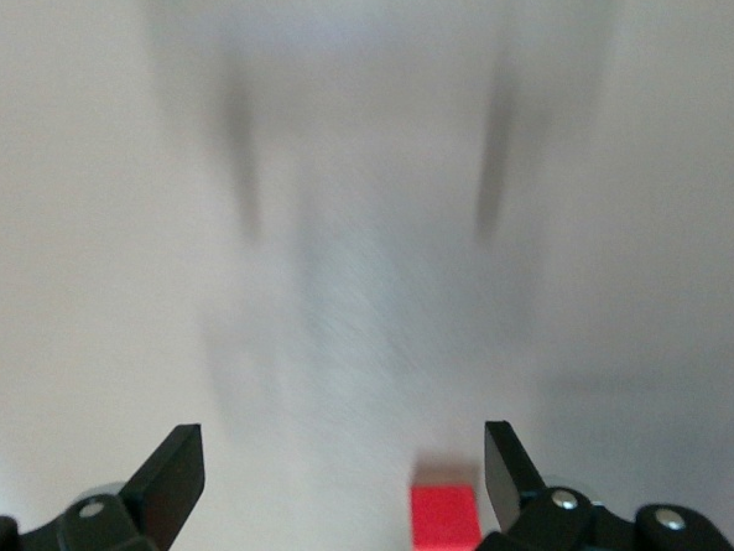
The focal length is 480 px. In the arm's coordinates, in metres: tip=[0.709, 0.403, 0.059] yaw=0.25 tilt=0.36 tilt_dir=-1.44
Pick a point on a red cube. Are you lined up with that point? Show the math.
Red cube: at (447, 515)
Going straight down, the gripper lands at: (358, 310)
Error right in the picture ≈ 0.049 m
Error up in the picture ≈ -0.131 m
Picture right, in the arm's axes = (cos(yaw), sin(yaw)) = (cos(0.25), sin(0.25)) = (0.969, 0.247)
Picture up, in the arm's axes = (-sin(yaw), cos(yaw)) = (-0.247, 0.969)
Move = error right × picture right + error up × picture up = 0.049 × (0.969, 0.247) + (-0.131) × (-0.247, 0.969) = (0.080, -0.115) m
Target = tip + move = (0.709, 0.403) + (0.080, -0.115) = (0.789, 0.288) m
Length of the move = √(0.080² + (-0.115)²) = 0.140 m
Lined up (within 0.02 m)? 0.140 ≥ 0.02, so no
